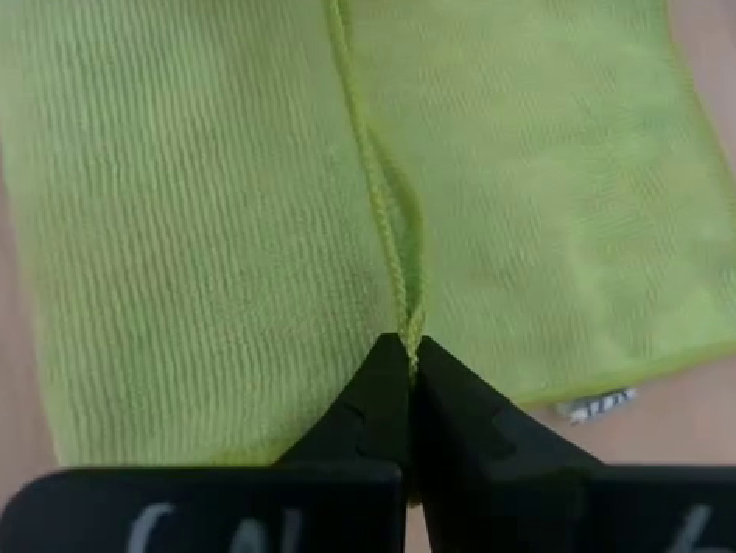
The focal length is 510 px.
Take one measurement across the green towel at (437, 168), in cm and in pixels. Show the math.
Physical size ~ 20.5 cm
Opposite edges: (19, 245), (703, 120)
Size in the image = sqrt((703 - 19)**2 + (245 - 120)**2) = 695 px
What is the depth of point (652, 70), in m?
0.165
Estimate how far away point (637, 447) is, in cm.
14.3
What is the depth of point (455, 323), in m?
0.138
